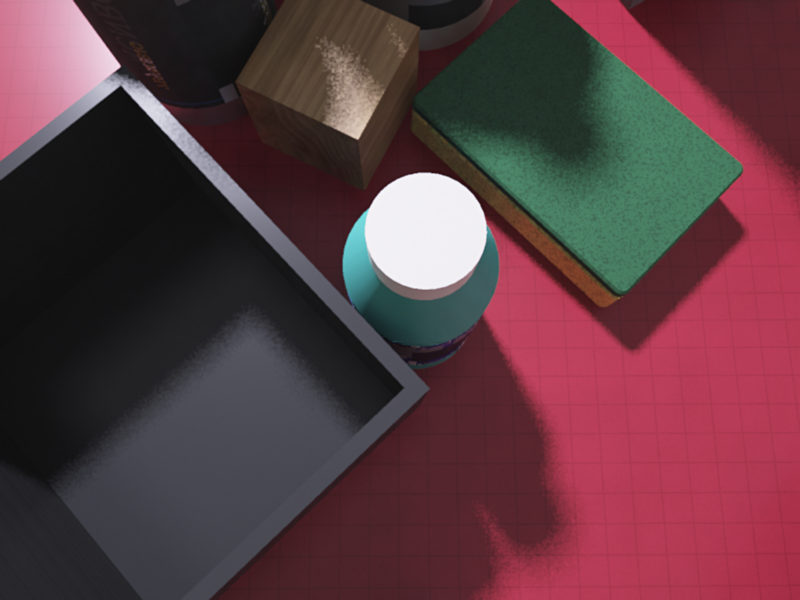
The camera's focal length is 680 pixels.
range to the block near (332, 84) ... 0.237 metres
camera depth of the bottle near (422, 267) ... 0.166 metres
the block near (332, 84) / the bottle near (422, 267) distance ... 0.102 metres
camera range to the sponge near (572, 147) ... 0.256 metres
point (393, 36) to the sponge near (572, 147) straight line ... 0.078 metres
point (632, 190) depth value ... 0.253 metres
